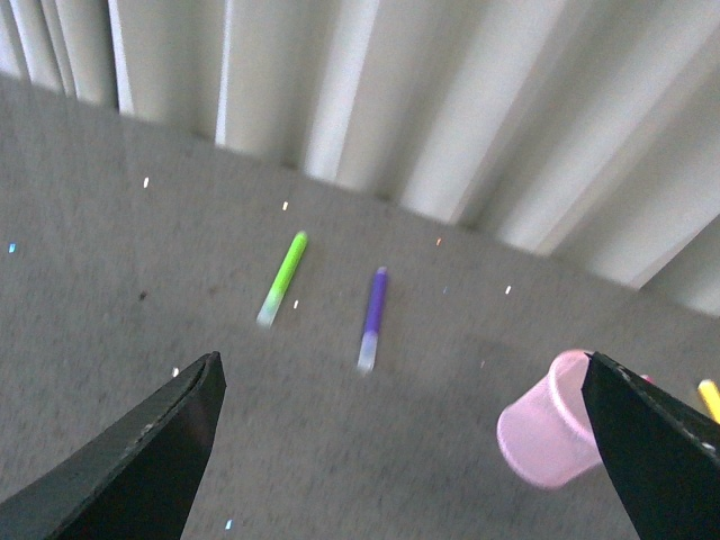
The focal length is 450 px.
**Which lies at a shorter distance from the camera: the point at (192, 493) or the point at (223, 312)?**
the point at (192, 493)

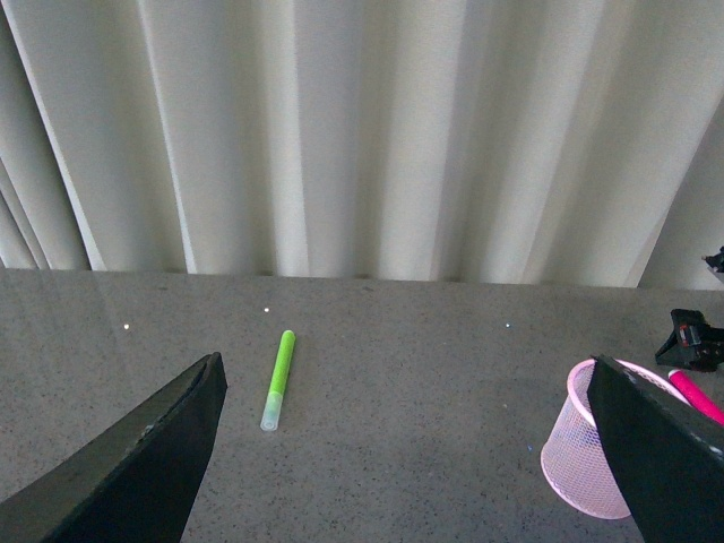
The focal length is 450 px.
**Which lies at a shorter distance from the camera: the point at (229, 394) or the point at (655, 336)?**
the point at (229, 394)

